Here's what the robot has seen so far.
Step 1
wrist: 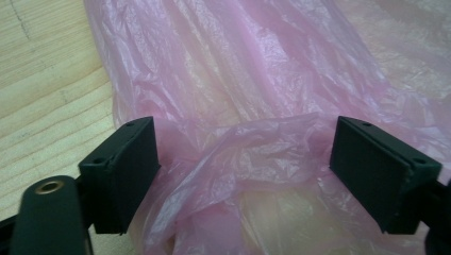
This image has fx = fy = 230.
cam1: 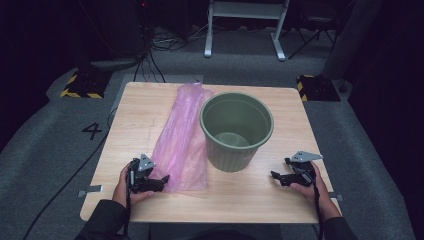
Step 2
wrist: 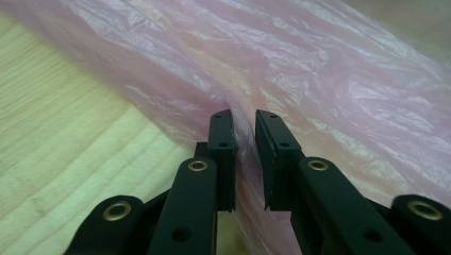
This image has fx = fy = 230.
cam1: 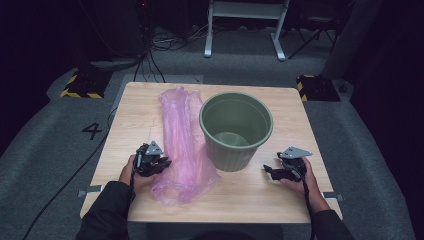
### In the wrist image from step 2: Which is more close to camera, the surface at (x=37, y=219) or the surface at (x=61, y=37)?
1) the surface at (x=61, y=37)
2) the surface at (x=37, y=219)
2)

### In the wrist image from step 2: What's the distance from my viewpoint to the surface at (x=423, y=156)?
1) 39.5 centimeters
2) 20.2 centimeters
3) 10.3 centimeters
3)

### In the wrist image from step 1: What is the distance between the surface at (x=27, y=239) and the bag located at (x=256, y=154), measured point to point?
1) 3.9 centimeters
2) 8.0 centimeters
2)

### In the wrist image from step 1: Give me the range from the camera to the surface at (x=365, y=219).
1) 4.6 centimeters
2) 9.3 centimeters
2)

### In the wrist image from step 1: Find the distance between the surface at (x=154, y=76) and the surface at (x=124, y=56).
2.2 centimeters.

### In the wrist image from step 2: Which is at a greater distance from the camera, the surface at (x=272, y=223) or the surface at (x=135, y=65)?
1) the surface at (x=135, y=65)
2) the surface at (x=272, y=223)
1)

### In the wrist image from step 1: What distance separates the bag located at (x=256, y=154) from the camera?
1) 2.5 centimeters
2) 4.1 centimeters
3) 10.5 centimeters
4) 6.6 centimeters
3)

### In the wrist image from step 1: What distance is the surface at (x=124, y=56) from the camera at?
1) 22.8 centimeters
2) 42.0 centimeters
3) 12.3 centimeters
3)

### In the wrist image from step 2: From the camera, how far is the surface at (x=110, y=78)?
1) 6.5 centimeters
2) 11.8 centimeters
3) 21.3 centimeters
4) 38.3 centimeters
2)

